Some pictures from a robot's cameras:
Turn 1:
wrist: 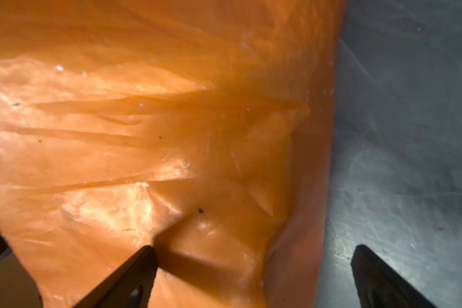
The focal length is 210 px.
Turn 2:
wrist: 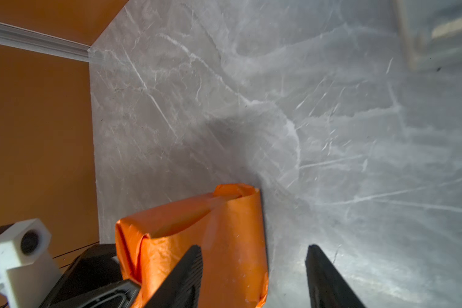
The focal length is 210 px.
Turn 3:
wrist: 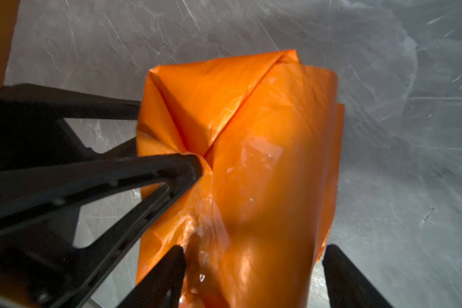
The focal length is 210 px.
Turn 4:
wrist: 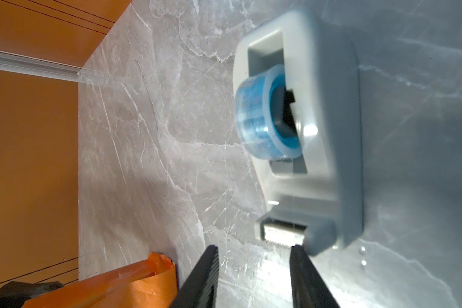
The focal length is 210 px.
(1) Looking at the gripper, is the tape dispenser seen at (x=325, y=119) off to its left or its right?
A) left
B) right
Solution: B) right
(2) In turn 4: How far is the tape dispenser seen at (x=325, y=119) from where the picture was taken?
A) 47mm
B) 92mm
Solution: B) 92mm
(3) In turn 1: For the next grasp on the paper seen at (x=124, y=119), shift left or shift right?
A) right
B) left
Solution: B) left
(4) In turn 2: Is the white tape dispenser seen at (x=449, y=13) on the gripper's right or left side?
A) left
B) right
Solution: B) right
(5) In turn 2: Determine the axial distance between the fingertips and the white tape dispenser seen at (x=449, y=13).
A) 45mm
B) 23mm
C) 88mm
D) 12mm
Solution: C) 88mm
